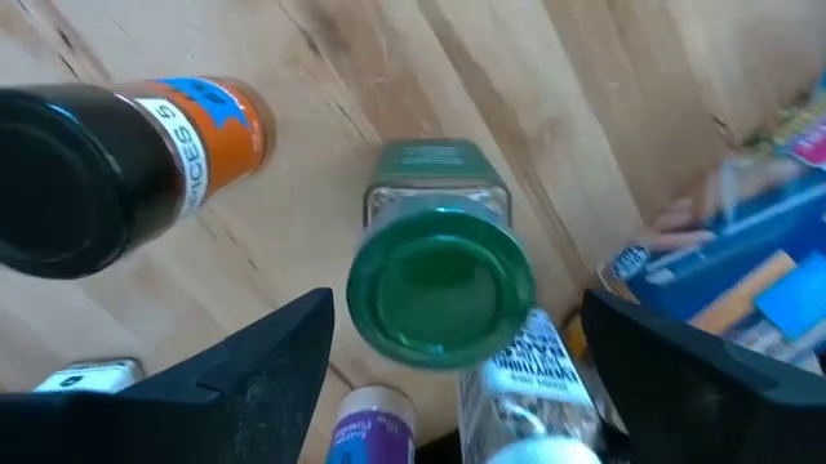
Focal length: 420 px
**Question:** Of the statements the white-lidded jar at pixel (374, 431) is nearer or the green-lidded jar at pixel (440, 284) is nearer, regarding closeness to the lens, which one holds?
**Answer:** The green-lidded jar is nearer

**Question:** A helper must lay a rope straight from the camera to one object. Which requires the longest rope, the white-lidded jar at pixel (374, 431) or the green-lidded jar at pixel (440, 284)?
**Answer:** The white-lidded jar

